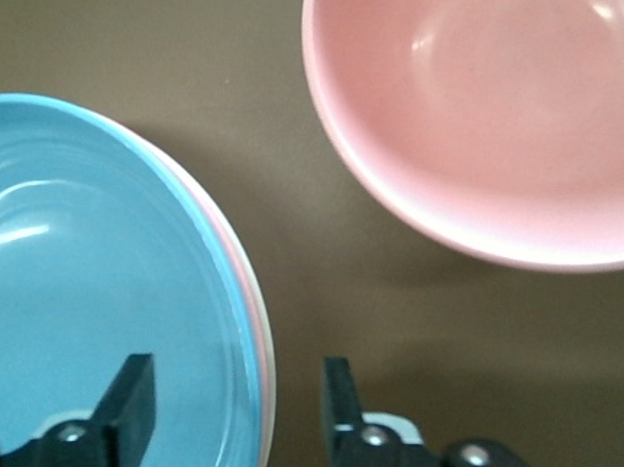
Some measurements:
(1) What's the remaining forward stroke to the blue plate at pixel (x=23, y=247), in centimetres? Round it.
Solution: 7 cm
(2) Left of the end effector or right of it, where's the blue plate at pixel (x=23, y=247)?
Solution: left
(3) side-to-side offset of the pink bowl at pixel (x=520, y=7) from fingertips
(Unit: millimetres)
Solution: 94 mm right
